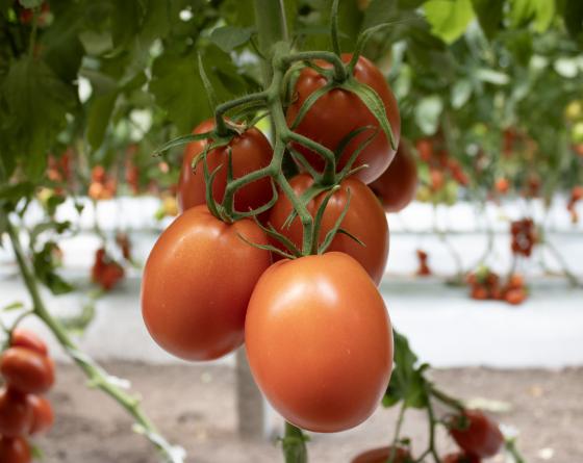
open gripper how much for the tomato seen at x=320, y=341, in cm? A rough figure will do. Looks like 6 cm.
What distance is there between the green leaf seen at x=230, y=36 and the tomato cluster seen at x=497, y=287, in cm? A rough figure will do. Roughly 210 cm in a straight line.
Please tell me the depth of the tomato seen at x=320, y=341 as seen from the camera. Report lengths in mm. It's roughly 407 mm from the lens.
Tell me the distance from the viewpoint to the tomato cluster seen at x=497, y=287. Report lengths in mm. Close to 2528 mm.
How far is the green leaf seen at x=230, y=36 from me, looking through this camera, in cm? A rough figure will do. Around 51 cm.
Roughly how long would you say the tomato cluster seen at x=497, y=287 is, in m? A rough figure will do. Looks like 0.15 m.
